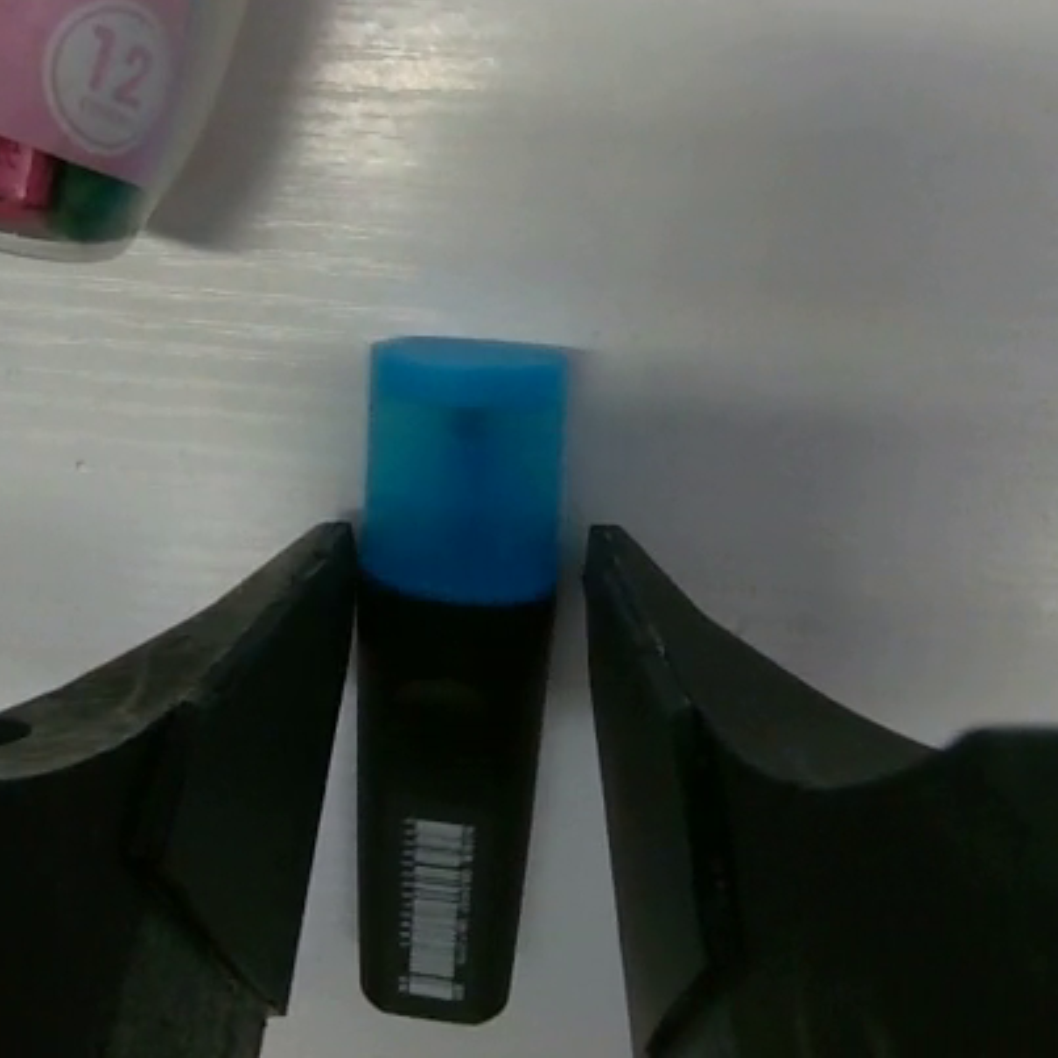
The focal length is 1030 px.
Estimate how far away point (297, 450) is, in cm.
14.6
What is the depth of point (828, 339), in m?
0.14
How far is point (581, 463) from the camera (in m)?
0.14
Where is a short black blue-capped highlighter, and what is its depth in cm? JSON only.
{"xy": [465, 468], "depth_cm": 13.0}
